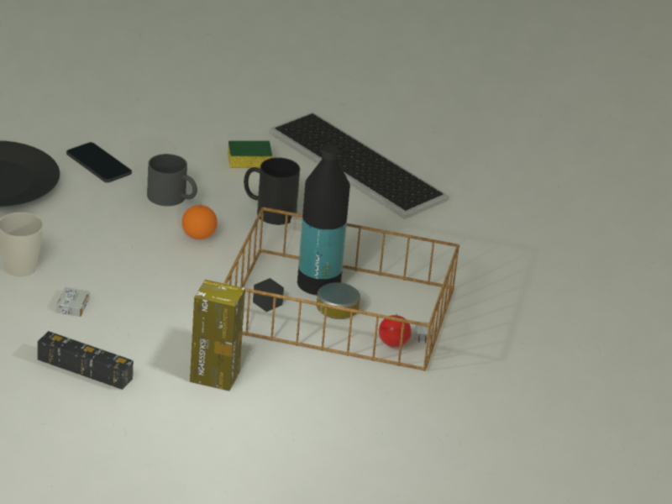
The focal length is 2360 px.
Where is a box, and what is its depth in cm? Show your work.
Position in the image: (72, 301)
Opposite edges: (59, 299), (87, 304)
Apparent size = √((87 − 59)² + (304 − 299)²) = 28 px
Actual size ≈ 5.6 cm
Distance = focal length × actual size / apparent size = 2360 × 5.6 / 28 = 472.0 cm
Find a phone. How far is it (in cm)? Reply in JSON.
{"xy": [99, 162], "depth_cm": 501.6}
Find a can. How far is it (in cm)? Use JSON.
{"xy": [338, 298], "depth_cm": 460.5}
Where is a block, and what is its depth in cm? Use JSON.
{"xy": [268, 300], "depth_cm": 459.5}
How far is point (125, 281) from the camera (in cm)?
466.0
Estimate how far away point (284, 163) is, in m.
4.888
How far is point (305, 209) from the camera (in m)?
4.591
